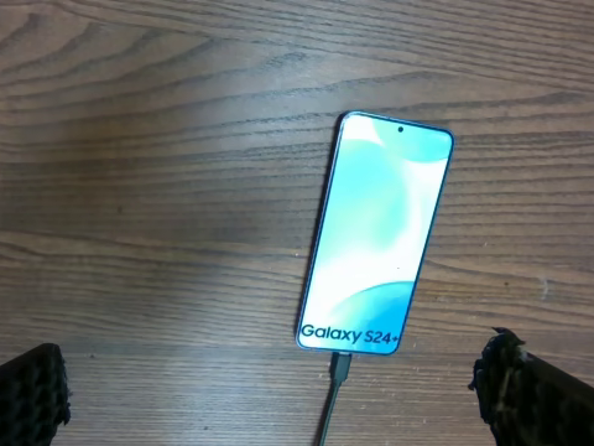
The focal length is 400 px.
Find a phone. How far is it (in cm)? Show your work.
Location: (391, 153)
Edge pixels: (350, 352), (399, 121)
Size in the image = √((399 - 350)² + (352 - 121)²) = 236 px
Real size ≈ 15.6 cm
Depth = focal length · real size / size in the image = 400 · 15.6 / 236 = 26.4 cm
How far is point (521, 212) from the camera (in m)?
0.279
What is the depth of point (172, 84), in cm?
23.0
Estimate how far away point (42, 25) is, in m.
0.214
